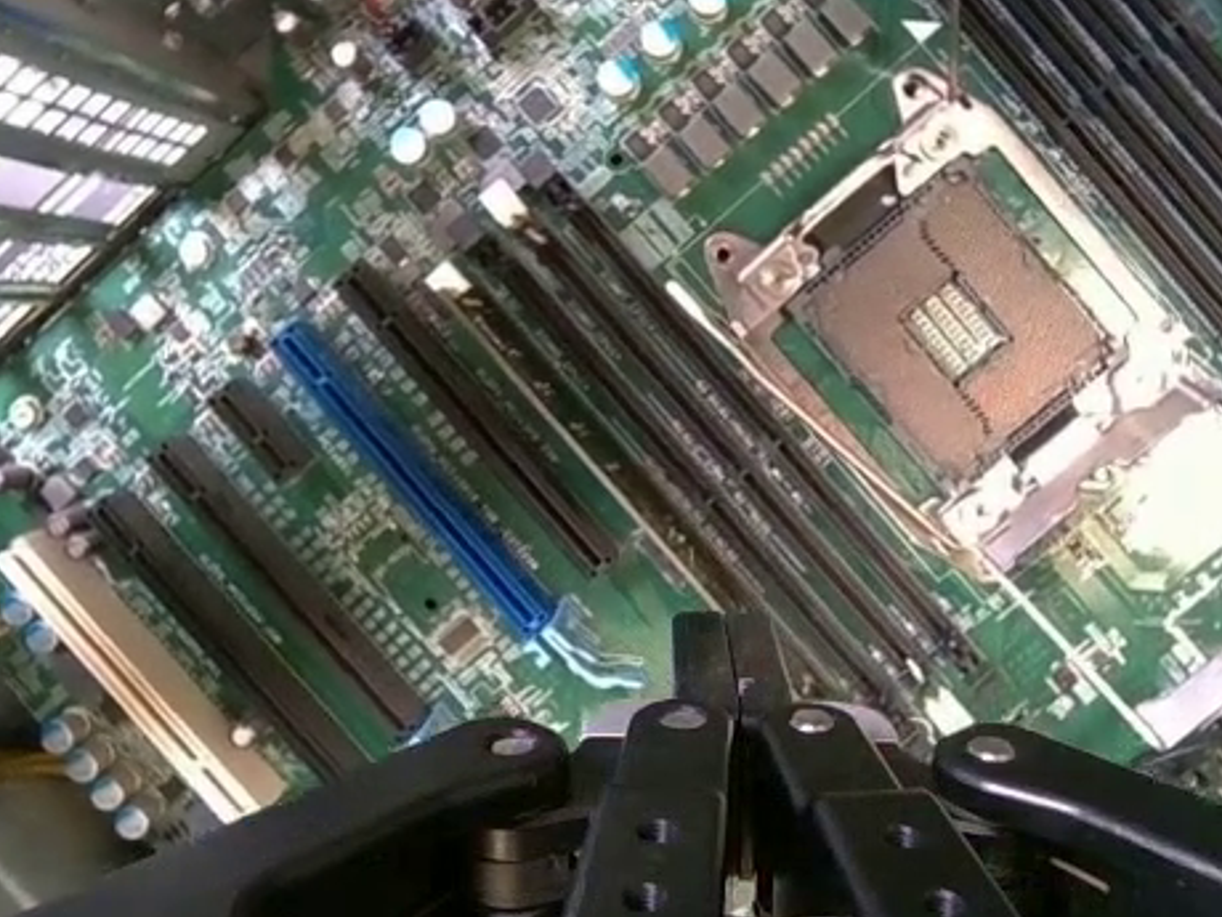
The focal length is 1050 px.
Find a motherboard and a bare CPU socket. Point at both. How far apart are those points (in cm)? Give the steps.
Motherboard: pixel (670, 86), depth ≈ 23.7 cm
Bare CPU socket: pixel (955, 320), depth ≈ 23.7 cm
Offset across the image ≈ 8.3 cm
Depth offset = 23.7 - 23.7 = 0.0 cm
Distance = sqrt(offset across the image^2 + depth offset^2) = sqrt(8.3^2 + 0.0^2) = 8.3 cm
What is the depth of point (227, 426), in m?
0.240
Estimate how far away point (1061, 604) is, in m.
0.240
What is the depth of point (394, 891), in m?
0.097
